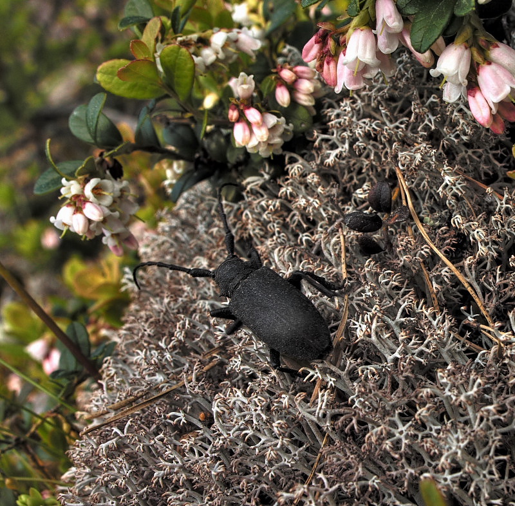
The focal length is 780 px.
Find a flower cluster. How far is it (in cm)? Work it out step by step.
Pixel: (98, 210)
Opposite edges: (60, 188), (137, 242)
Apparent size = √((137 - 60)² + (242 - 188)²) = 94 px
True size ≈ 1.8 cm
Distance from the camera = focal length · true size / apparent size = 780 · 1.8 / 94 = 14.9 cm
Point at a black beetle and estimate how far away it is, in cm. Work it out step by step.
Pixel: (266, 303)
Opposite edges: (142, 262), (329, 349)
Apparent size = √((329 - 142)² + (349 - 262)²) = 206 px
True size ≈ 3.5 cm
Distance from the camera = focal length · true size / apparent size = 780 · 3.5 / 206 = 13.3 cm
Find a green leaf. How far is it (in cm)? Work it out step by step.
Pixel: (126, 85)
Opposite edges: (96, 70), (160, 96)
Apparent size = √((160 - 96)² + (96 - 70)²) = 69 px
True size ≈ 1.3 cm
Distance from the camera = focal length · true size / apparent size = 780 · 1.3 / 69 = 14.7 cm
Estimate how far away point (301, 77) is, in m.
0.148
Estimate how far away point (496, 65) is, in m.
0.122
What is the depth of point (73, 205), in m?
0.145
